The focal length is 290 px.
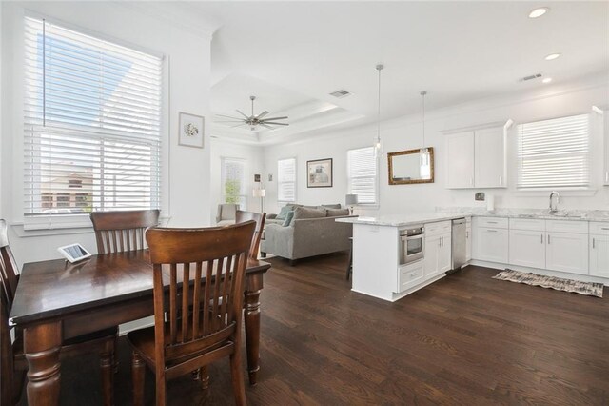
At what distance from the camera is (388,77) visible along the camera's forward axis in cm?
421

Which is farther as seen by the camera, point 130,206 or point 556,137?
point 556,137

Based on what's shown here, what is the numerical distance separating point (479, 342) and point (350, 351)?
1.06 meters

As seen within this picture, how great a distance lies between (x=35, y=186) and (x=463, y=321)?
12.3 feet

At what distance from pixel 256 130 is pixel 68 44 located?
243 inches

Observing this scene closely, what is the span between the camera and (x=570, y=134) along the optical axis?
14.3ft

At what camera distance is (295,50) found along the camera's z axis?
344 centimetres

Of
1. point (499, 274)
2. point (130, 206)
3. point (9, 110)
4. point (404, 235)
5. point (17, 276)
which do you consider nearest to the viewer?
point (17, 276)

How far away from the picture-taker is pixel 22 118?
2049 millimetres

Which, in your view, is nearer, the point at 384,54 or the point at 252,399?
the point at 252,399

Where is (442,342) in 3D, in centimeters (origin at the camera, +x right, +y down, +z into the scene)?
(111, 112, 232)

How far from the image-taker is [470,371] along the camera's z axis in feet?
6.37

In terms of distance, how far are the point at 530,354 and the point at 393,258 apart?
4.51 ft

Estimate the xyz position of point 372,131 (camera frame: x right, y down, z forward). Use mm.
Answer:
(1606, -1673, 6812)

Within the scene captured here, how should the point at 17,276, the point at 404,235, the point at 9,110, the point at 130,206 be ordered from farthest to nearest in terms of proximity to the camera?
the point at 404,235 > the point at 130,206 > the point at 9,110 > the point at 17,276

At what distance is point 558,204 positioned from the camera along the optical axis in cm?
443

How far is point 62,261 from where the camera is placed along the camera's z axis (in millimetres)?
1794

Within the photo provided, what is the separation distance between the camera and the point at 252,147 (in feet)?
30.0

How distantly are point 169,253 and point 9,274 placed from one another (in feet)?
3.57

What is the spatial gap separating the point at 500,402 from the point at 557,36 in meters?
3.64

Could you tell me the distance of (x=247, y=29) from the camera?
3.00m

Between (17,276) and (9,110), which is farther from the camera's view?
(9,110)

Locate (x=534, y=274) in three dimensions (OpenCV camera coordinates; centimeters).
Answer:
(339, 106, 426)
